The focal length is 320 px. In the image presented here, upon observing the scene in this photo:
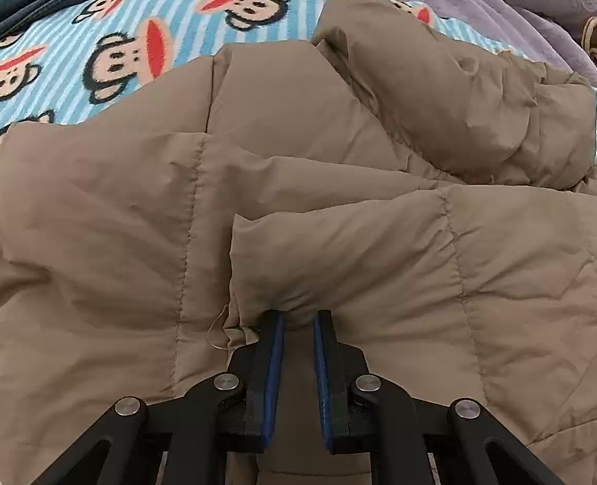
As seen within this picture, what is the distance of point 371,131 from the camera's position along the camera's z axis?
0.143 m

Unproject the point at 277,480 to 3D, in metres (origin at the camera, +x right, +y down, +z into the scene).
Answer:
(-0.007, 0.085, 0.091)

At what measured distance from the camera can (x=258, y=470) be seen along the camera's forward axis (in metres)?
0.092

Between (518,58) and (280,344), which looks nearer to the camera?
(280,344)

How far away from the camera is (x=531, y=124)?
0.153 m

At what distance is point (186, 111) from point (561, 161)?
8.93 inches

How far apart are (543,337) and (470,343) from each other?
0.038 m

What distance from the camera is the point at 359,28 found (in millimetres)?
145

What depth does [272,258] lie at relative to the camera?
0.335 feet

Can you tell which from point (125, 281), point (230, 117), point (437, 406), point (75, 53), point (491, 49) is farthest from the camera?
point (491, 49)

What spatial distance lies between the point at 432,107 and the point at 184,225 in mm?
129

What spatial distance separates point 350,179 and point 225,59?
0.283ft

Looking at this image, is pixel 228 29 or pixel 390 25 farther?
pixel 228 29

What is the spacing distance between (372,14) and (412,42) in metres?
0.030

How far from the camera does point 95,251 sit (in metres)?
0.092

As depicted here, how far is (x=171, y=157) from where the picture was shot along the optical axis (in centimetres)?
10.6

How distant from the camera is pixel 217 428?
0.205ft

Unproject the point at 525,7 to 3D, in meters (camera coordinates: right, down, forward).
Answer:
(0.393, -0.406, 0.334)

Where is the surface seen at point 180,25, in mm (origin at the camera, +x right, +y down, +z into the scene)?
(-90, -164, 191)

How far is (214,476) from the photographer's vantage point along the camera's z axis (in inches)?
1.92

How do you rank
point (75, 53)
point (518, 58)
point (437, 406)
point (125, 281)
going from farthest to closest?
1. point (518, 58)
2. point (75, 53)
3. point (125, 281)
4. point (437, 406)

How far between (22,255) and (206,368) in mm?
77

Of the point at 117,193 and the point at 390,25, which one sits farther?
the point at 390,25
